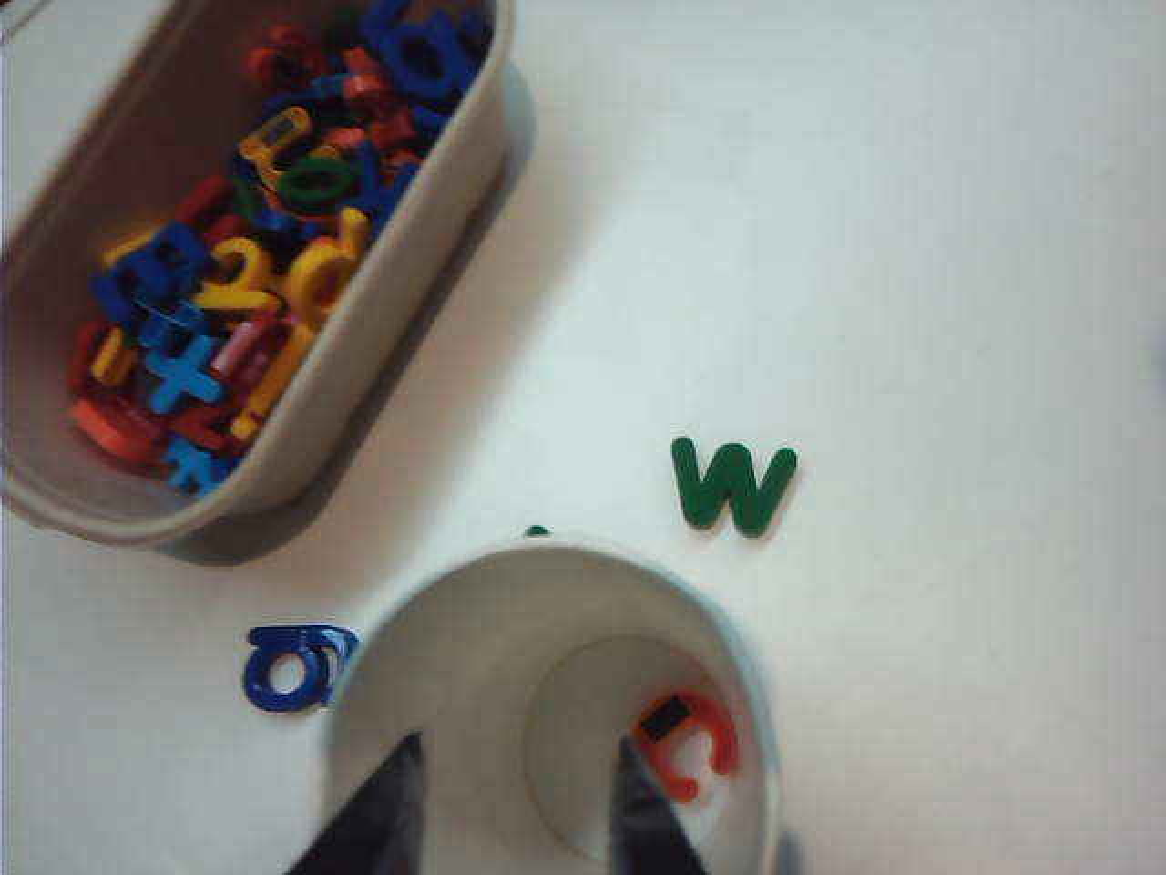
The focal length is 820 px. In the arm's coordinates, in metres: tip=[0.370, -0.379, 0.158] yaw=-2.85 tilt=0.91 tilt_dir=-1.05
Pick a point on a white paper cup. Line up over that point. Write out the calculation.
White paper cup: at (529, 657)
Where the gripper would land: (684, 768)
Offset right in the picture ≈ -0.032 m
Offset up in the picture ≈ 0.023 m
Picture right, in the arm's axes = (cos(yaw), sin(yaw)) = (cos(-2.85), sin(-2.85)) = (-0.958, -0.287)
Picture up, in the arm's axes = (-sin(yaw), cos(yaw)) = (0.287, -0.958)
Move = offset right × picture right + offset up × picture up = -0.032 × (-0.958, -0.287) + 0.023 × (0.287, -0.958) = (0.037, -0.013) m
Goal = tip + move = (0.370, -0.379) + (0.037, -0.013) = (0.407, -0.392) m
Distance to move = √(0.037² + (-0.013)²) = 0.039 m
Already lined up (within 0.02 m)? 0.039 ≥ 0.02, so no
